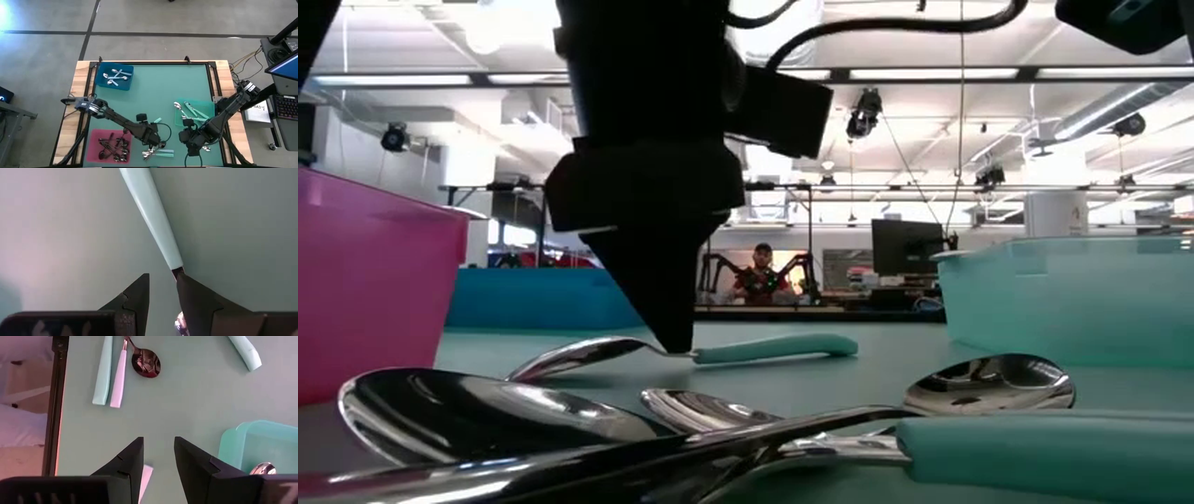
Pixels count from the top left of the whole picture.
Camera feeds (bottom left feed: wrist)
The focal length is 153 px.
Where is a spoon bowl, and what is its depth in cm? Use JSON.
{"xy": [145, 362], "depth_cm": 22.3}
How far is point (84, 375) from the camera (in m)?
0.231
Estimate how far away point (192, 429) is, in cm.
22.3
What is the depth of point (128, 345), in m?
0.233
